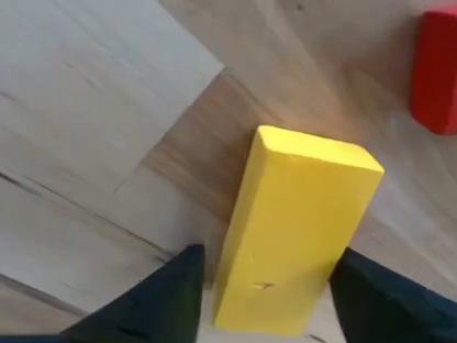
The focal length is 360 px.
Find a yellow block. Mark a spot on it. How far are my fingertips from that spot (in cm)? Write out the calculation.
Where the fingertips would meet: at (268, 259), depth ≈ 10.9 cm
Yellow block: at (312, 176), depth ≈ 7.9 cm
Ahead = object depth − fingertip depth = 7.9 − 10.9 = -3.0 cm
Right of the fingertips ≈ 0.7 cm
Down from the fingertips ≈ -2.4 cm
Straight-line distance = √(ahead² + right² + down²) = √((-3.0)² + 0.7² + (-2.4)²) = 3.9 cm
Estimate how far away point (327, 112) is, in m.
0.09
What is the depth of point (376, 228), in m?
0.11
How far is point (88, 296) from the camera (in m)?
0.11
